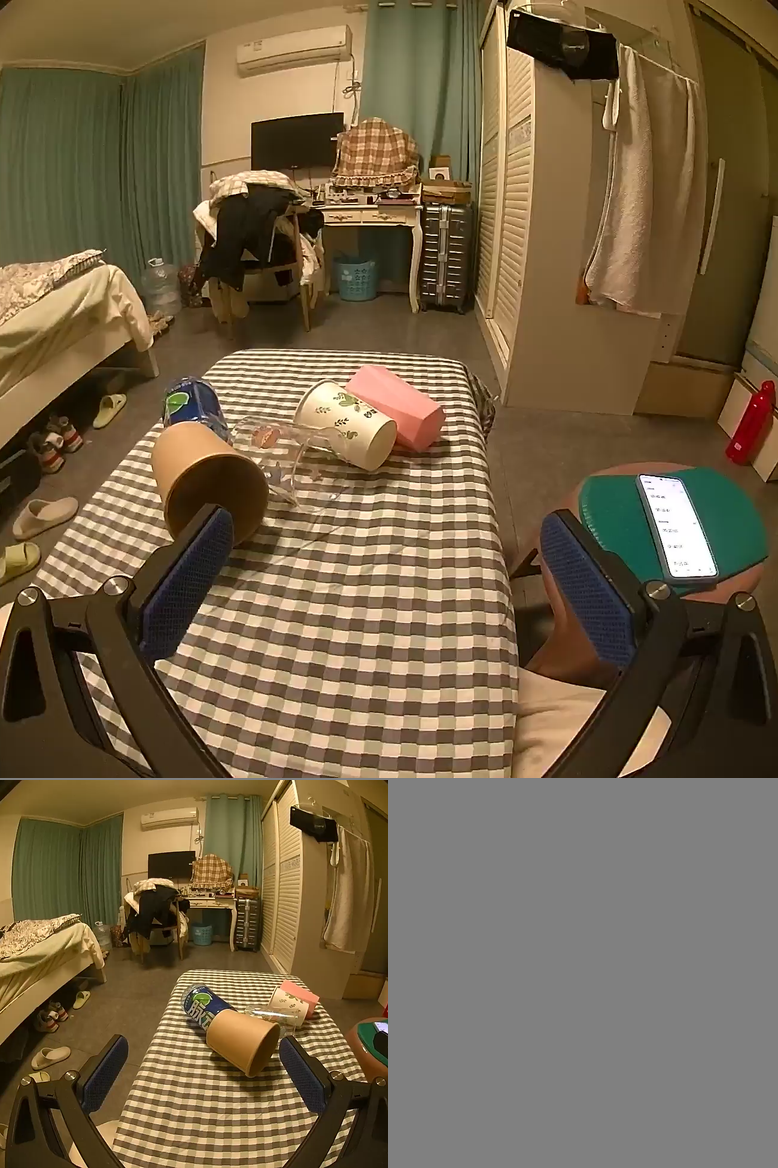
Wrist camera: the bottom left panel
how far away is point (236, 1087) from the camera in this shot
(in cm)
22 centimeters

Estimate, in the real 3D scene, the distance from the wardrobe at (294, 884) to the blue bottle at (202, 1004). (in cm)
146 centimeters

If I'm looking through this camera, how far away is the brown paper cup at (243, 1043)? (in cm)
22 centimeters

The blue bottle at (202, 1004) is how far from the camera? (in cm)
32 centimeters

depth of the wardrobe at (294, 884)
(in cm)
124 centimeters

Tell me if point (215, 953) is nearer to the camera than 500 centimeters. Answer yes or no.
yes

Along the viewing direction, how far away is the checked table at (198, 1108)? (in cm)
19 centimeters

How far does the camera sit from point (245, 872)? (in cm)
235 centimeters

